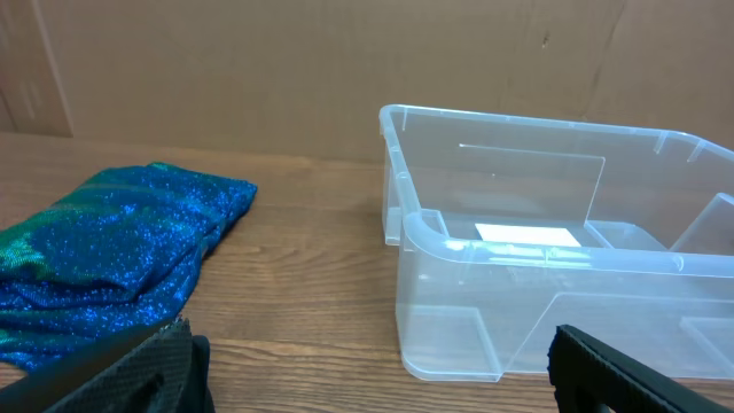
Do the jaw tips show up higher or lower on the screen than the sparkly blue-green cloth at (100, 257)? lower
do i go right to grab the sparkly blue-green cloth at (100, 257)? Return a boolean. false
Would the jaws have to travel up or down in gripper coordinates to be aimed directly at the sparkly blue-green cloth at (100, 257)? down
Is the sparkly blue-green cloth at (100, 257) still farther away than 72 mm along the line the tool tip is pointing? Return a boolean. true
